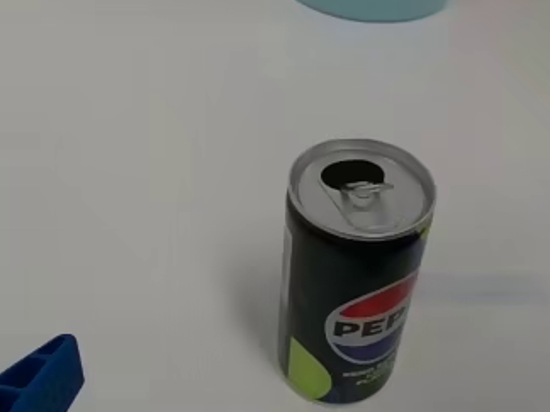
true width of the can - 50 mm
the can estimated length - 112 mm
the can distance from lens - 228 mm
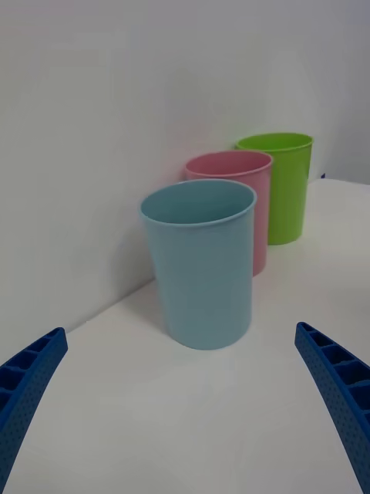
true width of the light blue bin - 145 mm
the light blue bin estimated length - 269 mm
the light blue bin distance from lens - 395 mm
